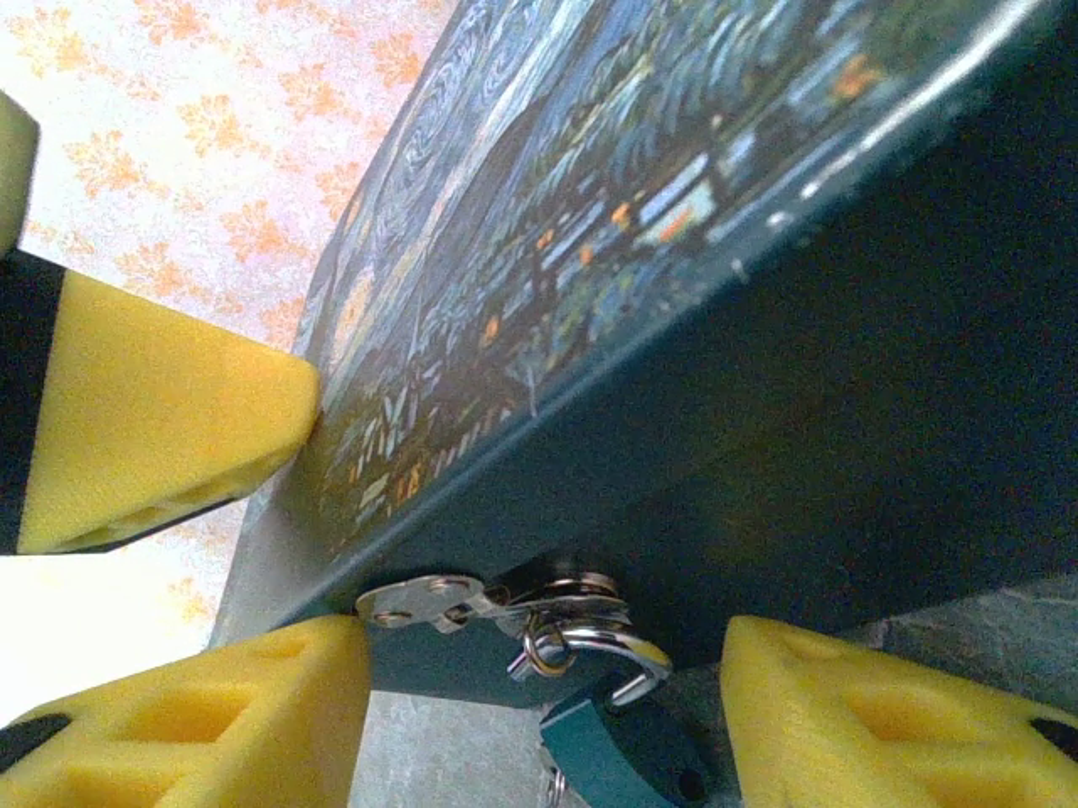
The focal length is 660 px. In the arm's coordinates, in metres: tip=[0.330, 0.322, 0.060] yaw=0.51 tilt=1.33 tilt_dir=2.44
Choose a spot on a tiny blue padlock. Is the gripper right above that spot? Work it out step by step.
Tiny blue padlock: at (615, 760)
Where the gripper would land: (548, 646)
Gap right in the picture ~ -0.013 m (as if seen from straight overhead; perspective puts the point's pixel right of the landing spot)
Gap up in the picture ~ -0.010 m
Picture right, in the arm's axes = (cos(yaw), sin(yaw)) = (cos(0.51), sin(0.51)) = (0.873, 0.488)
Picture up, in the arm's axes = (-sin(yaw), cos(yaw)) = (-0.488, 0.873)
Move = gap right * picture right + gap up * picture up = -0.013 * (0.873, 0.488) + (-0.010) * (-0.488, 0.873) = (-0.006, -0.015) m
New position = tip + move = (0.330, 0.322) + (-0.006, -0.015) = (0.324, 0.307) m
Length of the move = sqrt((-0.006)**2 + (-0.015)**2) = 0.016 m
Lined up (within 0.02 m)? 0.016 < 0.02, so yes
